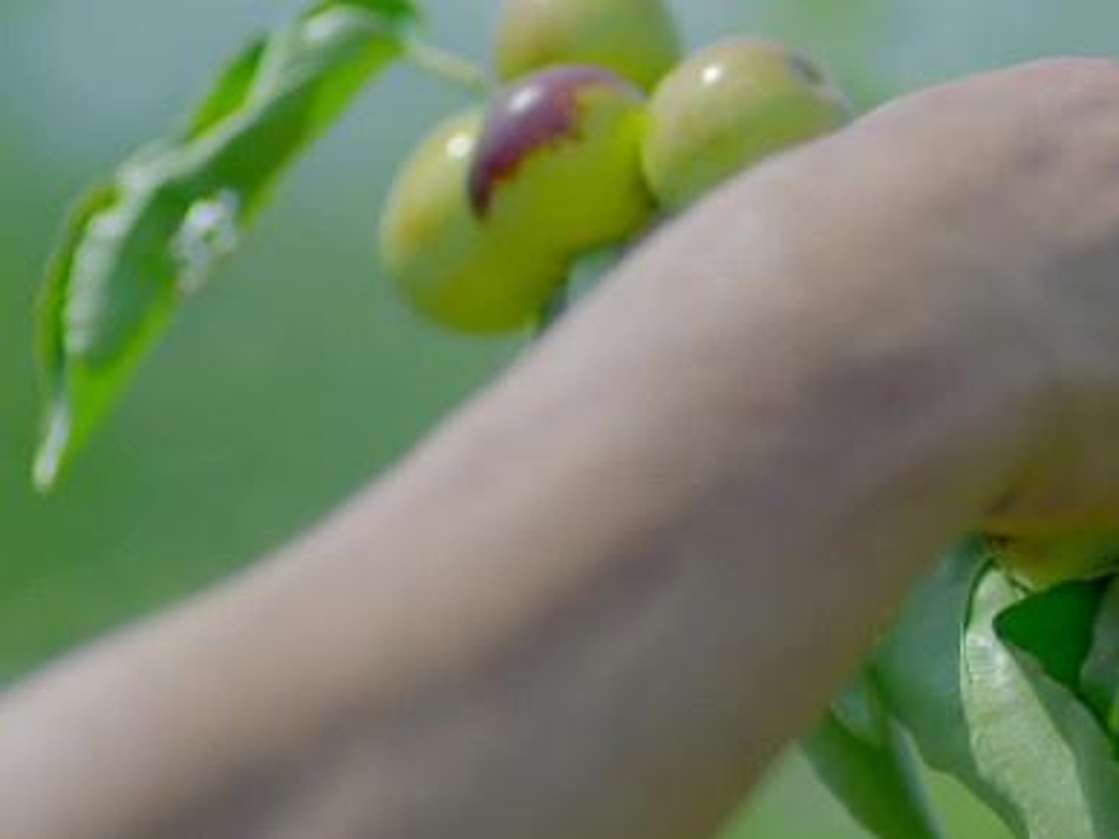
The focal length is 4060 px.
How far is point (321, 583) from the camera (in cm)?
40.5
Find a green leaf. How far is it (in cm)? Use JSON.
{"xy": [191, 203], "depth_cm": 59.7}
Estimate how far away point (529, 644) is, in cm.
40.0
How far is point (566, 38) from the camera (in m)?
0.587
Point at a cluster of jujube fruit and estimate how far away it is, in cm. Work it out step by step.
Position in the image: (581, 145)
Endpoints: (385, 266), (771, 41)
Span in the image = √((771 − 385)² + (266 − 41)²) = 447 px
Physical span ≈ 6.2 cm
Distance = focal length × physical span ÷ span in the image = 4060 × 6.2 ÷ 447 = 56.3 cm
